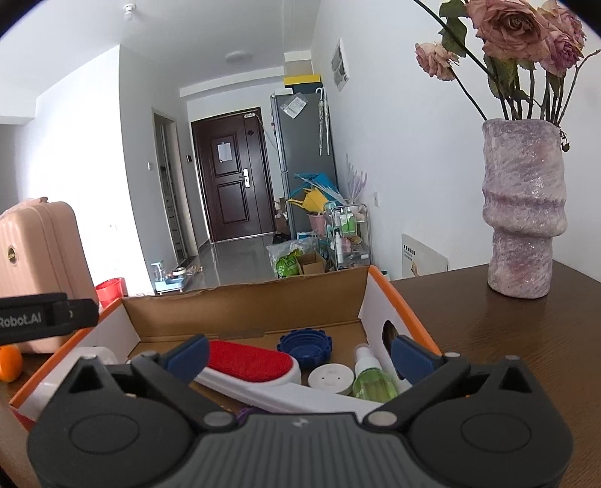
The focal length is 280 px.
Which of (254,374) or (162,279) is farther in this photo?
(162,279)

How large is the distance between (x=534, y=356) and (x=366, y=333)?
19.3 centimetres

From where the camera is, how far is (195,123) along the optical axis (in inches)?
154.06

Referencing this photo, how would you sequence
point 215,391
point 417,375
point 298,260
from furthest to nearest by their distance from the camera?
point 298,260, point 215,391, point 417,375

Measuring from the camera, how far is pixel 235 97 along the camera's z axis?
12.409 feet

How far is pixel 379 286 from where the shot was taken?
267 millimetres

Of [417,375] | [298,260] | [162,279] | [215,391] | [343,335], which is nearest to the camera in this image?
[417,375]

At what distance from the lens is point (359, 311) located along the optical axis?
32.1 centimetres

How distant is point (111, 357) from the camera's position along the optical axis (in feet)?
0.60

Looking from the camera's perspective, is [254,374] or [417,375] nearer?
[417,375]

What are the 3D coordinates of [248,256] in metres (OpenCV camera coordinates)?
(-0.689, -0.191, 3.561)

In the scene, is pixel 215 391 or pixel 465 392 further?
pixel 215 391

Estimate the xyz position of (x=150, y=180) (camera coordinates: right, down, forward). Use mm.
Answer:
(-1676, -1000, 2644)

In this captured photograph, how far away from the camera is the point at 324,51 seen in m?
2.01

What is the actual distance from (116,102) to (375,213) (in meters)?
2.54

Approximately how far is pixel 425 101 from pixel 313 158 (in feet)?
6.49

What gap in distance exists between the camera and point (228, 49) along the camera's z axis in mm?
2554

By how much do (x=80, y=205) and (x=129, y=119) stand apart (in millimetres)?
996

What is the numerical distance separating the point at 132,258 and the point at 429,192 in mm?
2541

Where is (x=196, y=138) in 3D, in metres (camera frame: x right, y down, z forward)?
(-1.735, -2.180, 4.006)

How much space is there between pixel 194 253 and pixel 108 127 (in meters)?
2.23

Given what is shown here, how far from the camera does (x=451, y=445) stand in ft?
0.14

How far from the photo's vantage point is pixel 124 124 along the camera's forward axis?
200.8cm
